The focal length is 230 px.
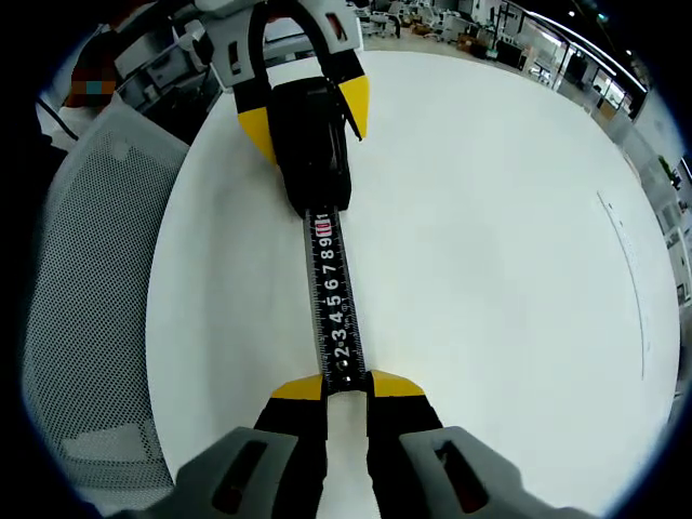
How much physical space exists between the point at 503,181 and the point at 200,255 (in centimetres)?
28.2

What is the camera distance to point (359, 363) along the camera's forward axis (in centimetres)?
11.7

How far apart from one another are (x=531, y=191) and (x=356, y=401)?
0.798 feet

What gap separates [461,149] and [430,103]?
0.10m

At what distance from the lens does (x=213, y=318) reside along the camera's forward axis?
142mm

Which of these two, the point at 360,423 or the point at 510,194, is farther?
the point at 510,194

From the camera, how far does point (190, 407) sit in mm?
117

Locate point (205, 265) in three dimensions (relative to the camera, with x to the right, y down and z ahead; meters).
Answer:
(-0.115, -0.002, 0.158)

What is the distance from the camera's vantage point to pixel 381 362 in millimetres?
127

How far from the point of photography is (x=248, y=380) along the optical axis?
0.414 feet

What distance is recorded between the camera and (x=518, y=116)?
0.22 metres

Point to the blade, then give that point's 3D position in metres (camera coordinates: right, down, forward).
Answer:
(331, 314), at (-0.010, 0.026, 0.128)

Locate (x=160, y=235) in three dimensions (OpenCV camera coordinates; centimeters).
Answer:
(-19.6, -3.4, 17.5)

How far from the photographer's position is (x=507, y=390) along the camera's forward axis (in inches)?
4.38

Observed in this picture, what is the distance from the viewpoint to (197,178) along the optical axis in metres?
0.20

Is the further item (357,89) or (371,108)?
(371,108)

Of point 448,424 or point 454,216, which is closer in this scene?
point 448,424

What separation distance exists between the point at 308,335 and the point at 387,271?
0.07 m
